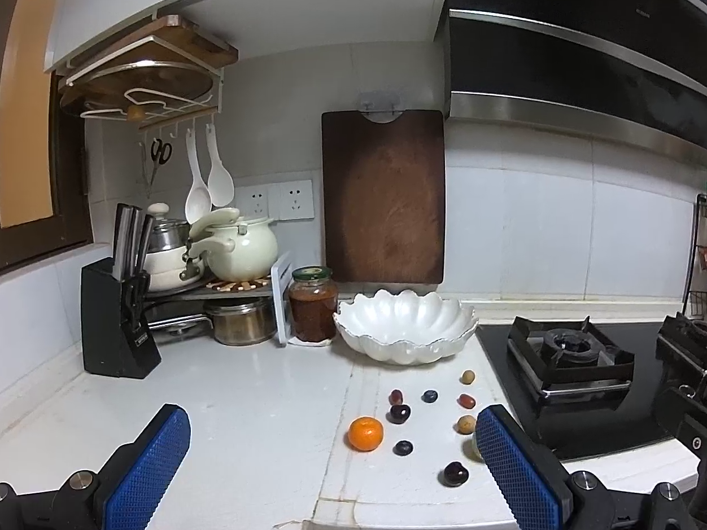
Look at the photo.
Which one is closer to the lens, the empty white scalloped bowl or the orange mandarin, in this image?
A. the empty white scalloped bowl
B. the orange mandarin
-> B. the orange mandarin
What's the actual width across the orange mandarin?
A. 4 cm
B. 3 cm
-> A. 4 cm
